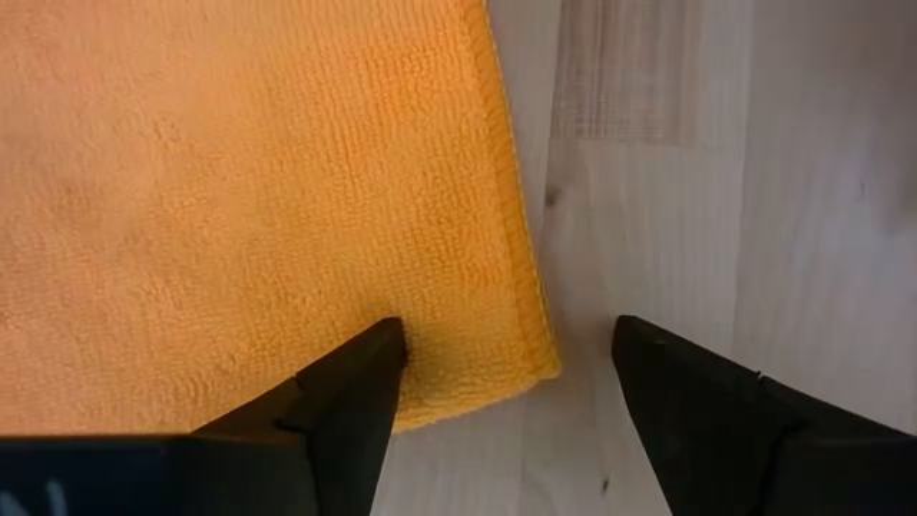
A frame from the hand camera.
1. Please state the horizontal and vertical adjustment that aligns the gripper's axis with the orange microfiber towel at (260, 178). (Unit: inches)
left by 2.3 inches, up by 1.4 inches
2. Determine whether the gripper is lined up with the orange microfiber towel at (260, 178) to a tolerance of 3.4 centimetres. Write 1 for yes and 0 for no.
0
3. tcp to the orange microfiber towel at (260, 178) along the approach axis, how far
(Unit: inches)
0.6 inches
